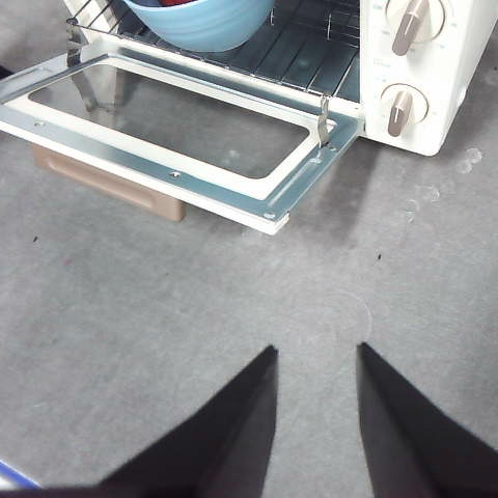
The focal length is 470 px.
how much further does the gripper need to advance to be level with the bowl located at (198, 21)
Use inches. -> 10.4 inches ahead.
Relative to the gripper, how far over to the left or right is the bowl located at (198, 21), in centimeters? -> From here, 8.3 centimeters to the left.
